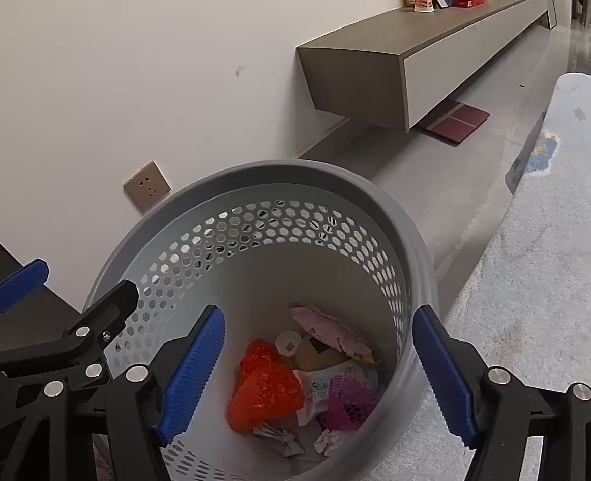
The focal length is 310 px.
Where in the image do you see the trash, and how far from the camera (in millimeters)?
[265,392], 301 millimeters

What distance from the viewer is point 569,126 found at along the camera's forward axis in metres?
0.217

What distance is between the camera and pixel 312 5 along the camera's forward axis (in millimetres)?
686

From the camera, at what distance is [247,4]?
0.585 meters

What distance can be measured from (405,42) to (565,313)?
2.261 ft

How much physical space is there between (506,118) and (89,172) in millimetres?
1310

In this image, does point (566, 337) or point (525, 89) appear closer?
point (566, 337)

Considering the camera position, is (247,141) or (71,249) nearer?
(71,249)

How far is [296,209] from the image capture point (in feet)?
0.928

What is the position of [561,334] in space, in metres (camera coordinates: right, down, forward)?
(0.149, 0.054, 0.123)

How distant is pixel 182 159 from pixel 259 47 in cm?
33.5

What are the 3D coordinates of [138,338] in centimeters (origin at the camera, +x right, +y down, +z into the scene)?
(-15.1, 9.2, 26.0)

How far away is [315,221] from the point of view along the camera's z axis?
282 millimetres

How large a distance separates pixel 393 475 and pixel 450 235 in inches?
27.01

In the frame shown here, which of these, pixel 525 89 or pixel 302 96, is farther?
pixel 525 89

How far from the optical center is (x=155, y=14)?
18.78 inches

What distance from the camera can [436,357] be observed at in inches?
3.39

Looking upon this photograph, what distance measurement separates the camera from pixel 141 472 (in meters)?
0.045

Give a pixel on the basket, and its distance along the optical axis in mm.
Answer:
(362, 190), 207 mm
